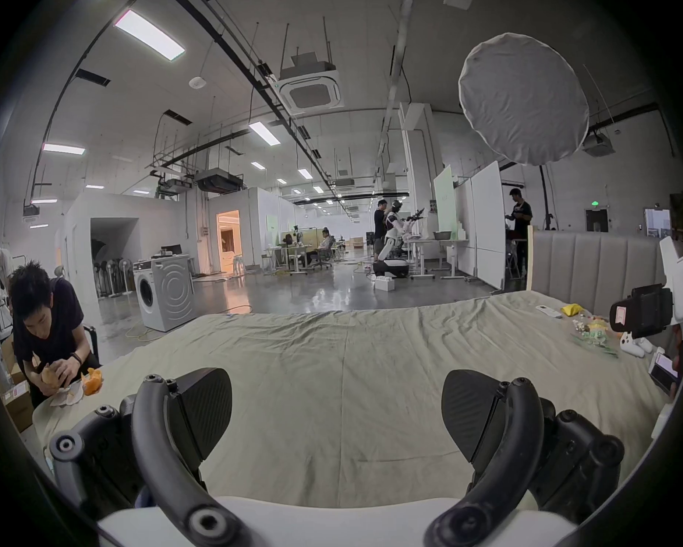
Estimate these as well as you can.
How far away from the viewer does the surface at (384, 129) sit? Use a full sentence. The distance between the lens and the surface at (384, 129) is 5.49 m.
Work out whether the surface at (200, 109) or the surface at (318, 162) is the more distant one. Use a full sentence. In terms of distance to the camera, between the surface at (200, 109) and the surface at (318, 162) the larger belongs to the surface at (318, 162).
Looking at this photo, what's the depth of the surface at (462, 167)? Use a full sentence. Seen from the camera, the surface at (462, 167) lies at a depth of 5.97 m.
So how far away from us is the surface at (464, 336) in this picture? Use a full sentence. From where the picture was taken, the surface at (464, 336) is about 0.62 m away.
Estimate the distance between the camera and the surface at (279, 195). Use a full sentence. The camera is separated from the surface at (279, 195) by 7.66 m.
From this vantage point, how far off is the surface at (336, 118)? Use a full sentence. Relative to the camera, the surface at (336, 118) sits at a depth of 5.59 m.
